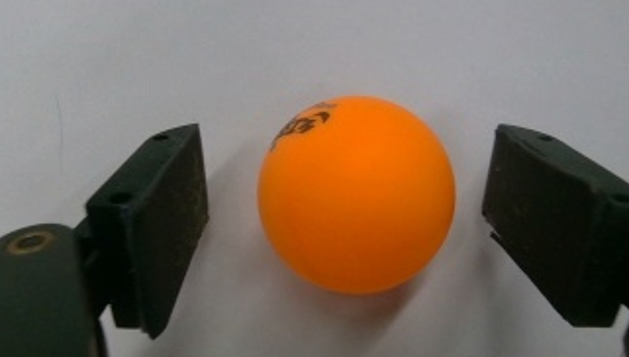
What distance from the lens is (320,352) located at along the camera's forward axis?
9.5 centimetres

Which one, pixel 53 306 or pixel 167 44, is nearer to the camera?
pixel 53 306

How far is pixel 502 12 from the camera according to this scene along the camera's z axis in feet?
0.425

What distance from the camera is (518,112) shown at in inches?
4.65

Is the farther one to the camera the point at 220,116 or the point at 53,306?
the point at 220,116

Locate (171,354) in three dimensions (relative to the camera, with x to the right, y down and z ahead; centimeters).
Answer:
(-3.2, 3.9, 9.3)

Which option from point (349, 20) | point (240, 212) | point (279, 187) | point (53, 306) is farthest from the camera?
point (349, 20)

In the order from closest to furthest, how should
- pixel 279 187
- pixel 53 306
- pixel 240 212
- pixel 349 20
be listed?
pixel 53 306 → pixel 279 187 → pixel 240 212 → pixel 349 20

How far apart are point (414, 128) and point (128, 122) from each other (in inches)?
2.94

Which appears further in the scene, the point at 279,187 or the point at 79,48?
the point at 79,48

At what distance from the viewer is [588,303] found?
68 millimetres

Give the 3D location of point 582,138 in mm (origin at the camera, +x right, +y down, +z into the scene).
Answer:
(74, -11, 116)

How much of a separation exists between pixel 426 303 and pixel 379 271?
0.030m

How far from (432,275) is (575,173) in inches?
1.71

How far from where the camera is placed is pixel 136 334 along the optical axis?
0.094 meters

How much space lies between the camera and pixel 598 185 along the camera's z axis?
0.213ft

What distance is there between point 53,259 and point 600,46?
15.0cm

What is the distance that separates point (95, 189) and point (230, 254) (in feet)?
0.124

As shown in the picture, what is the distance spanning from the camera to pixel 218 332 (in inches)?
3.74

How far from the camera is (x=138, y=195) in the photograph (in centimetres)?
6.5

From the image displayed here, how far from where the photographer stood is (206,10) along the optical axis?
4.88 inches

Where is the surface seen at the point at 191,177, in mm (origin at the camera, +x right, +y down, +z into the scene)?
(-24, 0, 84)

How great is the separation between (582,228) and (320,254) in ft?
0.140
